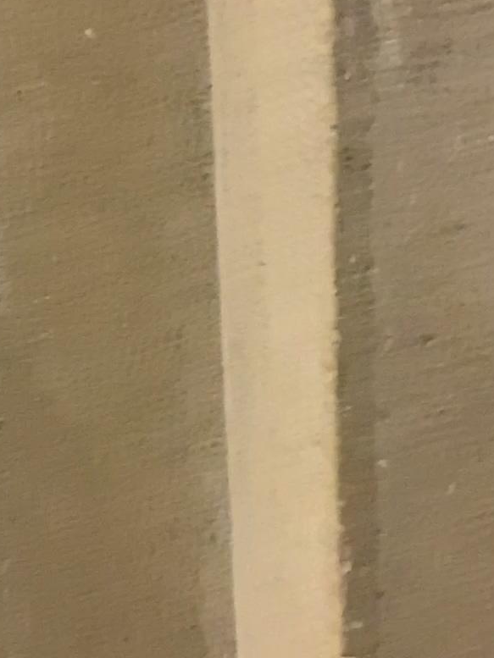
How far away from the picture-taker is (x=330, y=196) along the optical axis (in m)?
0.71

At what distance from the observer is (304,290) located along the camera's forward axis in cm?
77

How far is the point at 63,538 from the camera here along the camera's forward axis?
0.90m

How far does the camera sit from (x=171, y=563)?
3.06 ft

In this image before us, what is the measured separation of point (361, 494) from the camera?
2.49ft

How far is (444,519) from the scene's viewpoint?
0.78m

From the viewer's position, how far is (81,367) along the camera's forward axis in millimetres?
870

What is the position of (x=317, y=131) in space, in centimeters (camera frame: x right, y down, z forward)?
(4, -10, 72)

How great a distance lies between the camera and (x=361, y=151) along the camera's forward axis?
2.31 feet

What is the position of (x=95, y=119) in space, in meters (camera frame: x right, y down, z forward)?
(-0.09, -0.13, 0.83)

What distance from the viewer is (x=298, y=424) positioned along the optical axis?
31.7 inches
